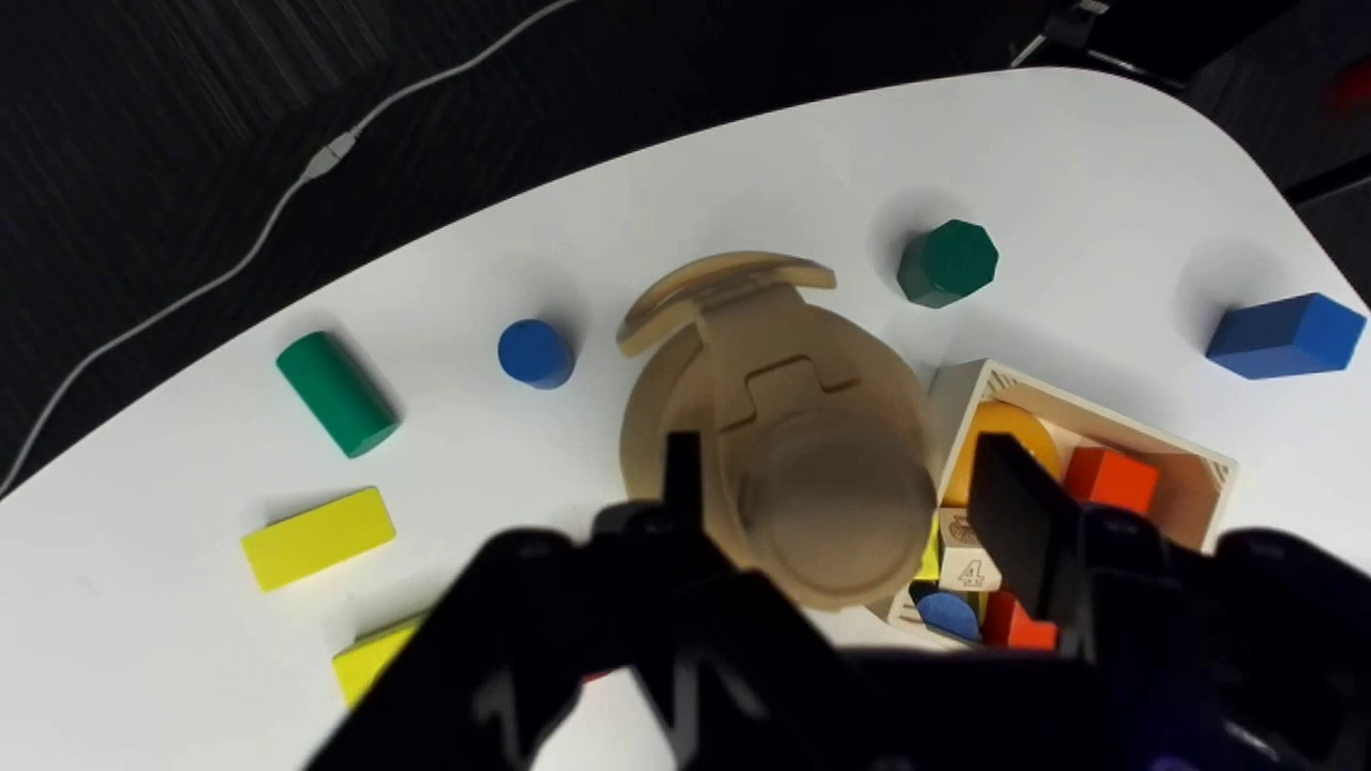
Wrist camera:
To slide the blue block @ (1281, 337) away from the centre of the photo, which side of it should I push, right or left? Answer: left
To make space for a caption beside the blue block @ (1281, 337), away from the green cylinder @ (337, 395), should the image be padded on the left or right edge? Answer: right
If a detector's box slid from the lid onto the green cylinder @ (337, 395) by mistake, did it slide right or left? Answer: left
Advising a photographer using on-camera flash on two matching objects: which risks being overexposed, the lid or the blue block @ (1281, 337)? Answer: the lid
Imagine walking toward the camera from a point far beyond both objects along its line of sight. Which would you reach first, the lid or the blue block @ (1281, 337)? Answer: the blue block
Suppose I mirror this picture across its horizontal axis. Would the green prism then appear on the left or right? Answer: right
